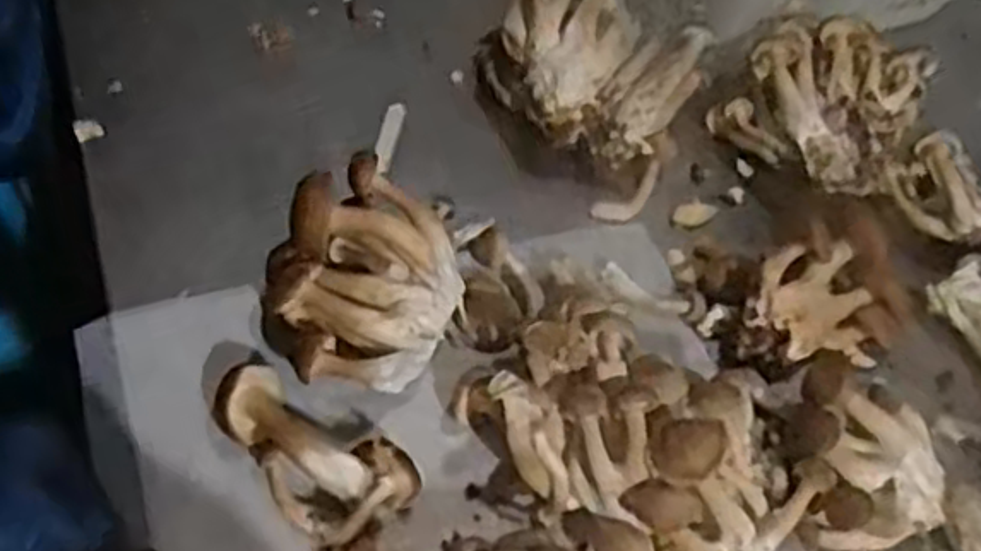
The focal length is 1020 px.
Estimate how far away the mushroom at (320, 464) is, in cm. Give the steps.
Endpoints: (231, 367), (402, 513)
Physical size: about 10.3 cm
Apparent size = sqrt((402 - 231)^2 + (513 - 367)^2) = 225 px
Distance = focal length * physical size / apparent size = 1020 * 10.3 / 225 = 46.7 cm
